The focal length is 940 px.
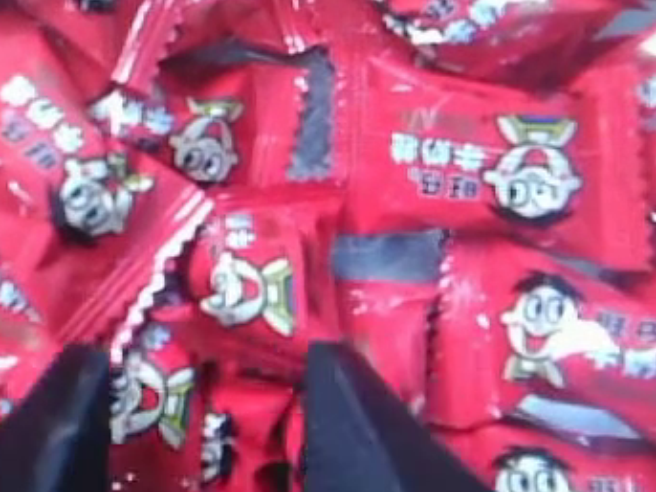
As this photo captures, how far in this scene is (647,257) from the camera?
5.42 inches

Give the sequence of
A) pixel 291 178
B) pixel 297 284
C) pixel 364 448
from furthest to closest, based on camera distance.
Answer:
pixel 291 178, pixel 297 284, pixel 364 448

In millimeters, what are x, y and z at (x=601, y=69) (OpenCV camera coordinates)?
(39, -25, 140)

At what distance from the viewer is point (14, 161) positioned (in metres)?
0.120

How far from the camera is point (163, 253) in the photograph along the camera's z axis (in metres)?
0.130

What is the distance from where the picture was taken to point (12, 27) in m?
0.126

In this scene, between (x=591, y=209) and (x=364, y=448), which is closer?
(x=364, y=448)

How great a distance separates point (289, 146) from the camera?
5.85 inches

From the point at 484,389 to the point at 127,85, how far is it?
6.7 centimetres

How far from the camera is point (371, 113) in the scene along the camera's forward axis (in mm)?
144

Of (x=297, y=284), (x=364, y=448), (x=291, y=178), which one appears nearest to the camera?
(x=364, y=448)

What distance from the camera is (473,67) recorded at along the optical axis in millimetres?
141

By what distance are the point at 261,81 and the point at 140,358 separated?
0.047m

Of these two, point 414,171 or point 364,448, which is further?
point 414,171

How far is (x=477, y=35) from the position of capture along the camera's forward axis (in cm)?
13.7

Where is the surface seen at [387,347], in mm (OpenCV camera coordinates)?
(8, 15, 142)

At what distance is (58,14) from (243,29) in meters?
0.030

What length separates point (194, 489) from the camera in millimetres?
134

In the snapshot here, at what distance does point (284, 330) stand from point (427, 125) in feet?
0.127

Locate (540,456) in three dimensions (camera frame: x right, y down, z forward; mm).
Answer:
(29, 29, 141)

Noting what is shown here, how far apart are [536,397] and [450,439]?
1.4 cm

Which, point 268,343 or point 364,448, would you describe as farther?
point 268,343
